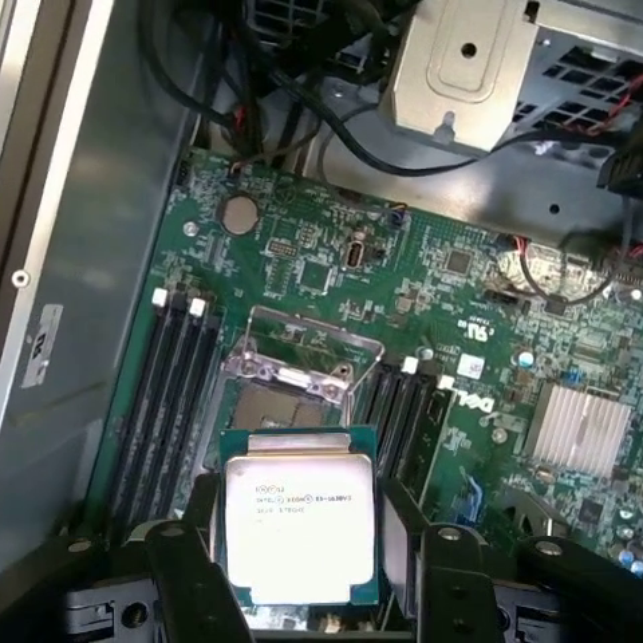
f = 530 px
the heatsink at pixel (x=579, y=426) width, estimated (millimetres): 47
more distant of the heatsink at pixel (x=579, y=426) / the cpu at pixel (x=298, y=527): heatsink
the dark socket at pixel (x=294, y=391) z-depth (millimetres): 290
